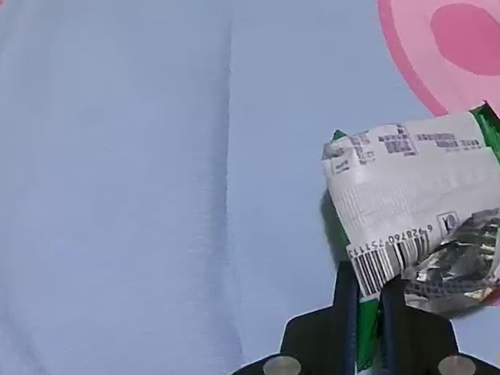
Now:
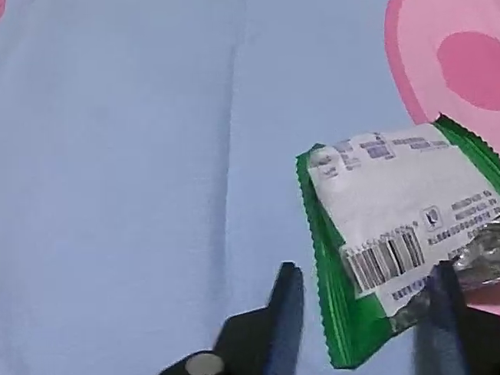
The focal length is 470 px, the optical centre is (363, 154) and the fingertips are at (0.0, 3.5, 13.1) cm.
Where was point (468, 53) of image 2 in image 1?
[459, 24]
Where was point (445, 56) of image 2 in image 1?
[437, 27]
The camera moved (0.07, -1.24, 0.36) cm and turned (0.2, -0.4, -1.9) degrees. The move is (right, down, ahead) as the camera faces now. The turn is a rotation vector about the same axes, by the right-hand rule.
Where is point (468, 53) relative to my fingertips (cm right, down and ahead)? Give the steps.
Match in image 1: (459, 24)
Lens distortion: too large to triangulate
Depth ≈ 20.6 cm
Right of the camera ≈ 4.7 cm
Down from the camera ≈ -4.6 cm
From the fingertips = (right, down, depth) - fingertips = (4.7, -4.6, 20.6) - (0.0, 3.5, 13.1) = (4.7, -8.1, 7.5) cm
Between the fingers? no
